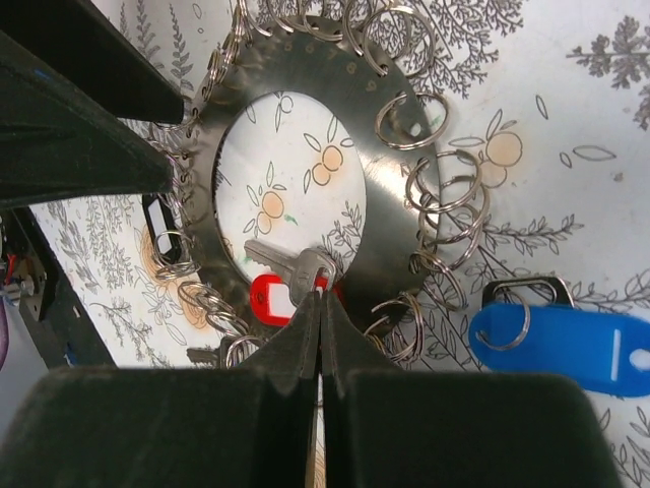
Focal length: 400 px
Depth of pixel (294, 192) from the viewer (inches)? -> I'd estimate 6.5 in.
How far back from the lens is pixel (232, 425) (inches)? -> Roughly 1.2 in.
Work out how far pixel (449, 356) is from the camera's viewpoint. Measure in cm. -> 13.3 cm or so.
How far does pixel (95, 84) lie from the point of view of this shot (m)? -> Looks like 0.167 m.
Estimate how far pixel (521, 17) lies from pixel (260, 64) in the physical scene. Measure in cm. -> About 10.0 cm, straight-line.
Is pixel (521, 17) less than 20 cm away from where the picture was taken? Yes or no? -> Yes.
